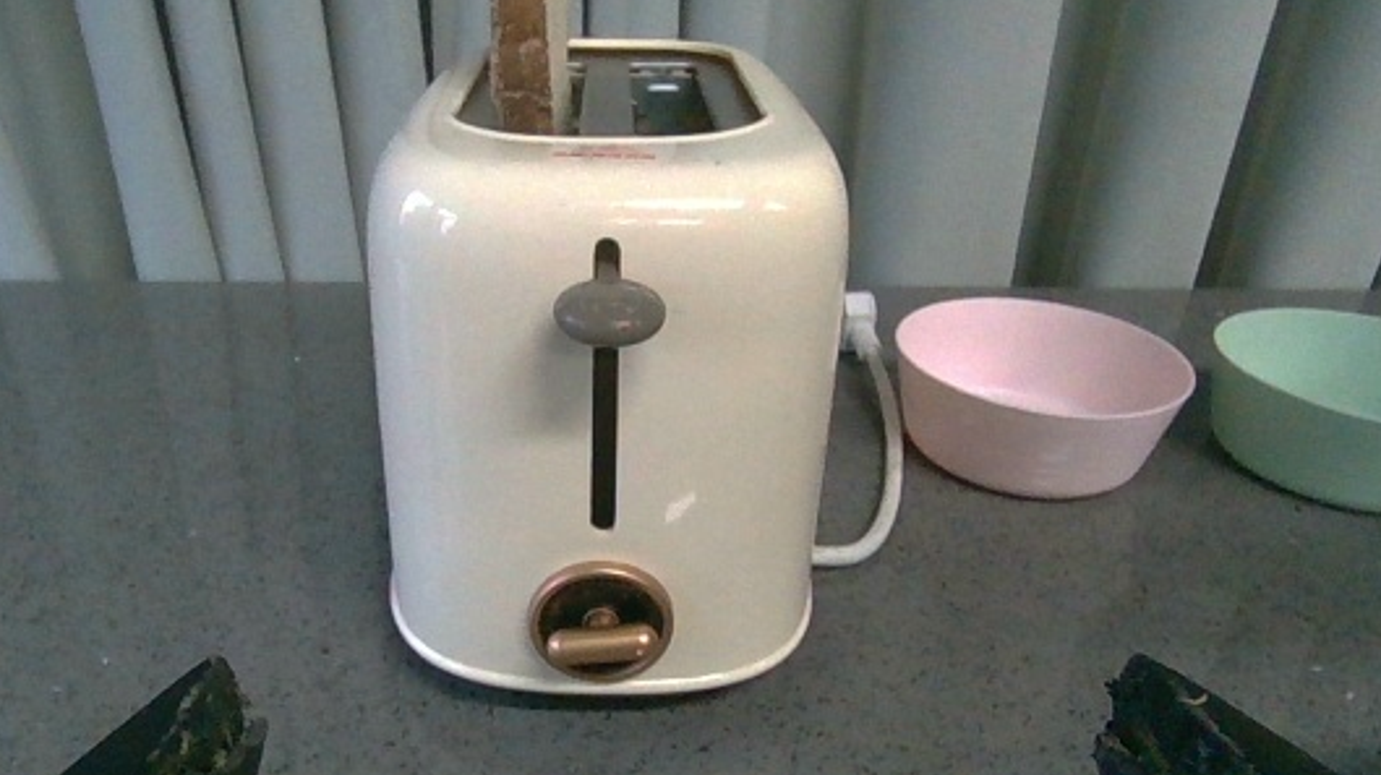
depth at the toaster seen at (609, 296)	22.4 cm.
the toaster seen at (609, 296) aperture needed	11.7 cm.
